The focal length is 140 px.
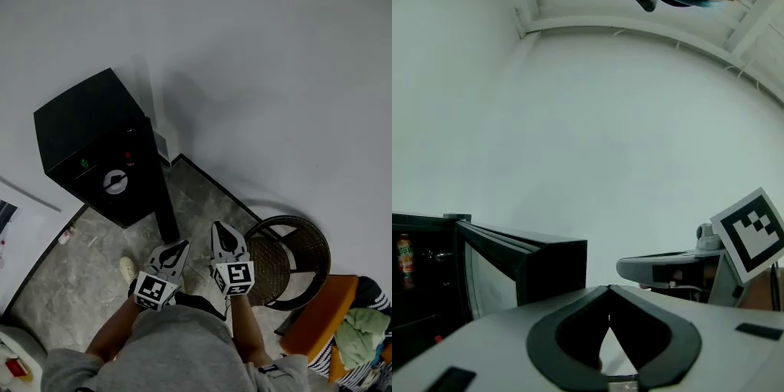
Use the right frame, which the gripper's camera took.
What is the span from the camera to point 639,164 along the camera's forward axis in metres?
0.667

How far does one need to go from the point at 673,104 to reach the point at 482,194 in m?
1.172

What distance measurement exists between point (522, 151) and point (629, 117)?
0.594 m

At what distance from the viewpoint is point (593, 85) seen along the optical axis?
776 mm

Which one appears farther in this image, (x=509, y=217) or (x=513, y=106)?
(x=513, y=106)

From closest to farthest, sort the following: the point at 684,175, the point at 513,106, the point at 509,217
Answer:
the point at 684,175 < the point at 509,217 < the point at 513,106

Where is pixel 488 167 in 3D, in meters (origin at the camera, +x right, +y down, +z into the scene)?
(-0.555, -0.164, 0.732)

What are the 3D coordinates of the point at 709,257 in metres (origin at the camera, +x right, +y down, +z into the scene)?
(0.116, 0.058, 0.102)

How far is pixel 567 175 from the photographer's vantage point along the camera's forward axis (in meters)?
0.702

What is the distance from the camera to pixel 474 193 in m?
0.701

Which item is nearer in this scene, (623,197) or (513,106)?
(623,197)

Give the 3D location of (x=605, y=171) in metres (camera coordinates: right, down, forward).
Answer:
(0.083, -0.118, 0.684)

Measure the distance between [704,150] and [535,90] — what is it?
3.452 ft

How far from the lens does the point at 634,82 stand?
2.446ft

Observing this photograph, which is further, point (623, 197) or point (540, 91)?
point (540, 91)

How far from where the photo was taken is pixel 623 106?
727mm

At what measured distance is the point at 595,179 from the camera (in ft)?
2.248

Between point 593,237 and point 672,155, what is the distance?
563 mm

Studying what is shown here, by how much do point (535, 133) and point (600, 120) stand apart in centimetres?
35.9

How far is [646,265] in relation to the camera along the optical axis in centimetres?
14.3

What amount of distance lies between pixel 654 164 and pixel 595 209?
1.198ft

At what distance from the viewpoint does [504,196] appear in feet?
2.337

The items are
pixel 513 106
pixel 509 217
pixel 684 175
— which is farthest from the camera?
pixel 513 106
